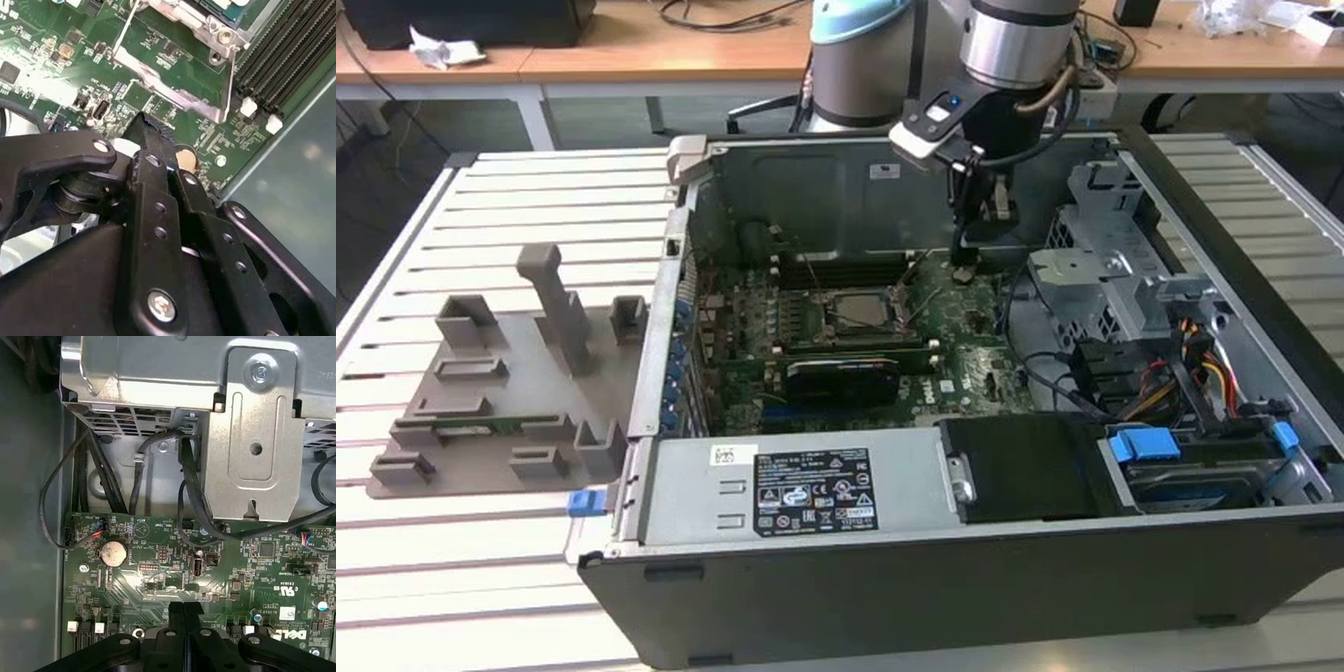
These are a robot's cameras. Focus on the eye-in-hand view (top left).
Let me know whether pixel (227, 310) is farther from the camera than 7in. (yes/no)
no

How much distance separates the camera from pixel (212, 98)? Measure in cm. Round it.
22cm

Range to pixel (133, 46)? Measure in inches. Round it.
8in

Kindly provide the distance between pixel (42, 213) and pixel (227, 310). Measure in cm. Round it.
6cm

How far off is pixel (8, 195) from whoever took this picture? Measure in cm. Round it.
7cm

